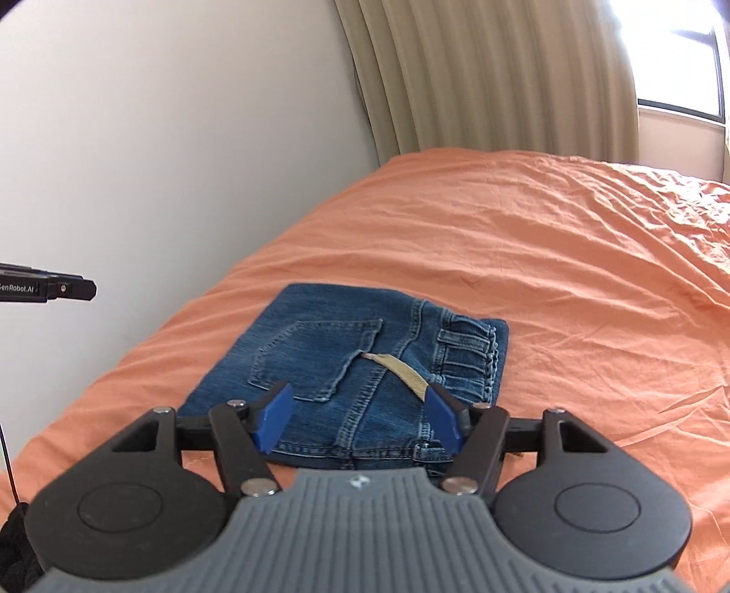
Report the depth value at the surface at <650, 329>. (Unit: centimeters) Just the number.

31.2

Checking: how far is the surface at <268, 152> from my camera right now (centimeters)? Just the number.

130.7

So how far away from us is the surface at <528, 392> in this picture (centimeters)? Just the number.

30.4

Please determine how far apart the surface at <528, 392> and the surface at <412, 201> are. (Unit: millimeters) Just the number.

542

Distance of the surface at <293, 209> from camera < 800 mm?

no

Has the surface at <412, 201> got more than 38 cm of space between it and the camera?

yes

